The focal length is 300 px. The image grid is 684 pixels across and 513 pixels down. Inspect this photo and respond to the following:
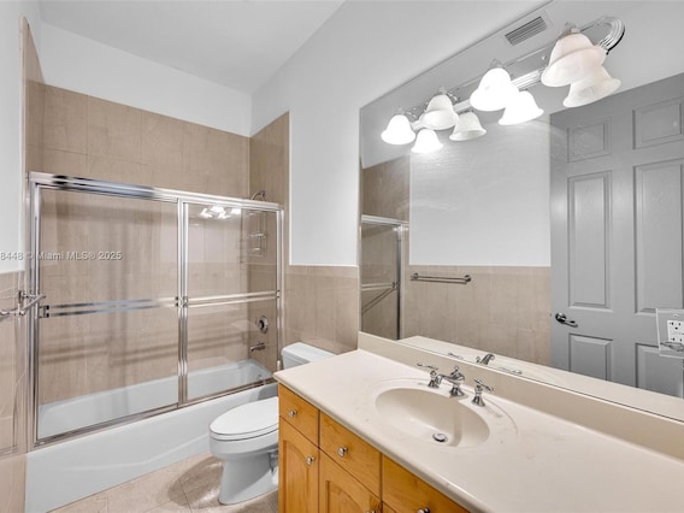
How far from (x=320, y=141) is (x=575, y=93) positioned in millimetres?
1360

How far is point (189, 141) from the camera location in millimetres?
2537

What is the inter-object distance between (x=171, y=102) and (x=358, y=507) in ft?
9.42

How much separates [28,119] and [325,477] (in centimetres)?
216

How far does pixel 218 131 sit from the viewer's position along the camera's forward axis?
8.80 feet

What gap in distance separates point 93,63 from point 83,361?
6.69 ft

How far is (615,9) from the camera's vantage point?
81 cm

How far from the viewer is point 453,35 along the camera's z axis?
1215 mm

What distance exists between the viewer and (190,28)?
2.00 metres

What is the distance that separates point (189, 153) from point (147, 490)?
2293mm

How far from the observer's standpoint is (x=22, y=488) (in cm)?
144

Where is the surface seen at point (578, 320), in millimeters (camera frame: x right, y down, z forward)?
(716, 195, 889)

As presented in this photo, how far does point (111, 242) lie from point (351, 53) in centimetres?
198

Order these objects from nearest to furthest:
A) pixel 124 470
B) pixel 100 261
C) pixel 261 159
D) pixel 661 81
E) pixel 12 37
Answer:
pixel 661 81 → pixel 12 37 → pixel 124 470 → pixel 100 261 → pixel 261 159

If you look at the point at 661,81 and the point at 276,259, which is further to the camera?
the point at 276,259

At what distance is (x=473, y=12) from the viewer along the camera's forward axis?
114 centimetres

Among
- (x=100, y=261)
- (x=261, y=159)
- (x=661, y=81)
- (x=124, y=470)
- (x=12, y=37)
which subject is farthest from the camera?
(x=261, y=159)

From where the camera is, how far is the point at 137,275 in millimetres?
2165

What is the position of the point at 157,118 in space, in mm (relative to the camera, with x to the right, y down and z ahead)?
(-1421, -1064, 2396)

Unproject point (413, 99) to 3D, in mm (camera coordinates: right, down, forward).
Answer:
(332, -721, 1380)

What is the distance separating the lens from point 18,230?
145cm

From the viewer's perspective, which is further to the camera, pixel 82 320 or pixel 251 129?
pixel 251 129

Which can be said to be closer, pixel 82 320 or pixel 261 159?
pixel 82 320
